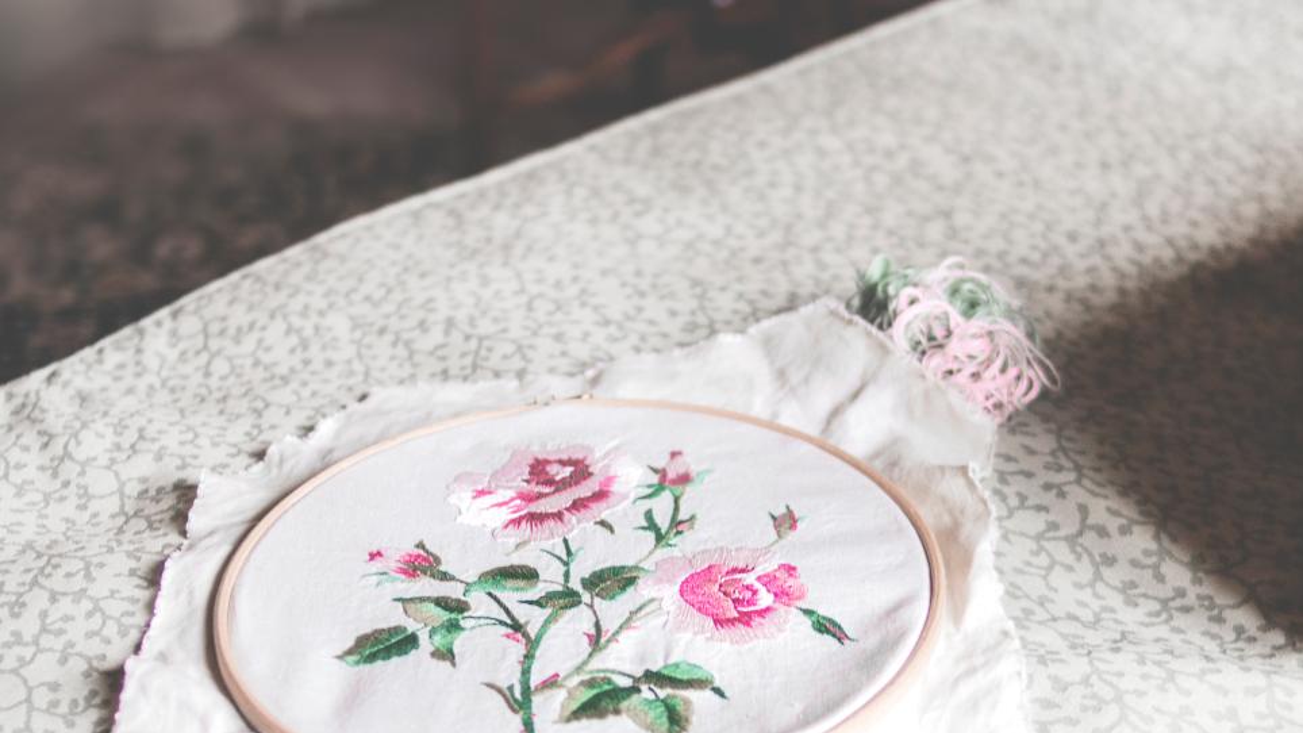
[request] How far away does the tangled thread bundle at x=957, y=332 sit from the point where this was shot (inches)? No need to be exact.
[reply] 35 inches.
